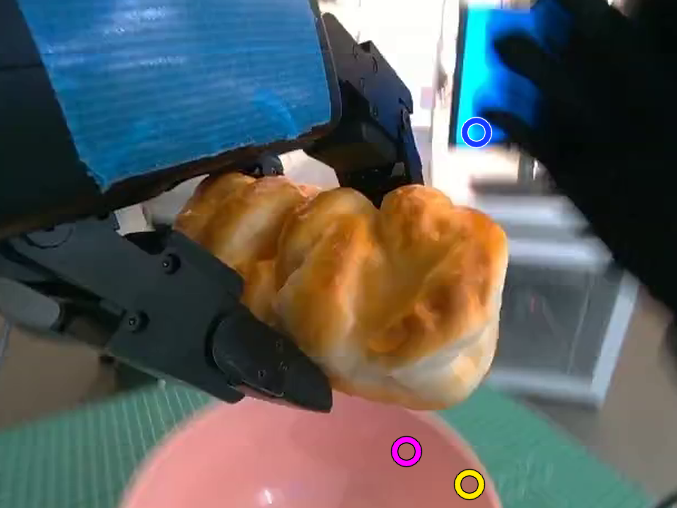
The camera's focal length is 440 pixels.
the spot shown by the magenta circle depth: 0.29 m
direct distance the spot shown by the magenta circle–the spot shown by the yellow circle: 0.05 m
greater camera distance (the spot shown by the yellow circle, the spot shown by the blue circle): The spot shown by the blue circle
